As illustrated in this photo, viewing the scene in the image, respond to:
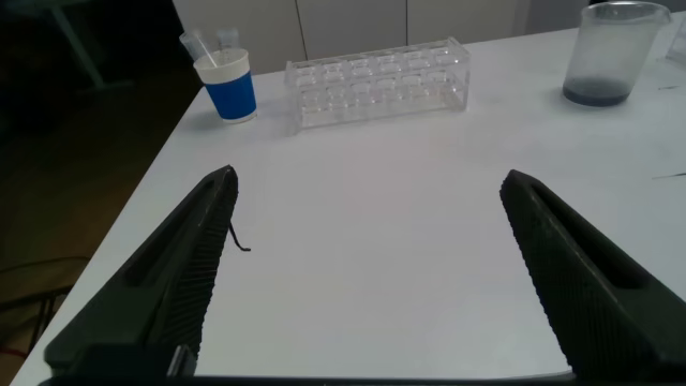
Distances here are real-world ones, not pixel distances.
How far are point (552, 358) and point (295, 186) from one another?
279mm

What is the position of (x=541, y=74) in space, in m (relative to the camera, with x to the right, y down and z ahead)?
(0.306, -0.175, 0.512)

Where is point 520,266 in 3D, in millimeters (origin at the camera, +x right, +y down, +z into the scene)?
(149, 61, 279)

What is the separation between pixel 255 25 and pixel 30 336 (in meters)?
1.324

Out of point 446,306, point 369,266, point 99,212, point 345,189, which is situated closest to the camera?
point 446,306

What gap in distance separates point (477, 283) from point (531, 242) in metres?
0.192

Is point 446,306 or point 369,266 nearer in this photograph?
point 446,306

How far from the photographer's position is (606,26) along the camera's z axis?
37.5cm

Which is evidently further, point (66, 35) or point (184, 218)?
point (66, 35)

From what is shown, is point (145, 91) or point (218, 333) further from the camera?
point (145, 91)

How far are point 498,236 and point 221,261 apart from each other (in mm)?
255

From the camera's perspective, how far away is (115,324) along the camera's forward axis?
0.065 metres

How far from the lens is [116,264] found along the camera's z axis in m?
0.341

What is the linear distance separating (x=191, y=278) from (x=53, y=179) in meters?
2.547

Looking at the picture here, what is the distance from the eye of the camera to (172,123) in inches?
92.91

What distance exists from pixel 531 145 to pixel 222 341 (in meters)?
0.375

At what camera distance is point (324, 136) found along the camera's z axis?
46.4 centimetres

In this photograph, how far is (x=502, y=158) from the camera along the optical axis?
38.2 cm

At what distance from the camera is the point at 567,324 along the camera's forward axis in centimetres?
8.1

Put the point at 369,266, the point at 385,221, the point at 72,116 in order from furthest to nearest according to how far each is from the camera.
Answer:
the point at 72,116
the point at 385,221
the point at 369,266

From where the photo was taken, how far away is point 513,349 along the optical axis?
0.766 feet

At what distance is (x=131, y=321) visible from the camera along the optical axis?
66 millimetres

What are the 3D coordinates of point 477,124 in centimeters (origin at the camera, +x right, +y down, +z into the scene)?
(17.9, -8.5, 43.8)
